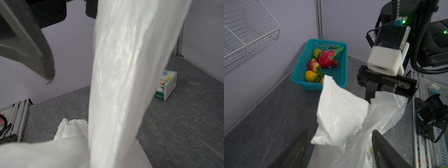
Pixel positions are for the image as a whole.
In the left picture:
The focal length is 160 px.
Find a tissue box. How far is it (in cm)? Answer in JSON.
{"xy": [166, 85], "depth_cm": 50.6}
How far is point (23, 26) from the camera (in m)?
0.069
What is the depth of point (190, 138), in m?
0.413
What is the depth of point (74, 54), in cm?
66.5
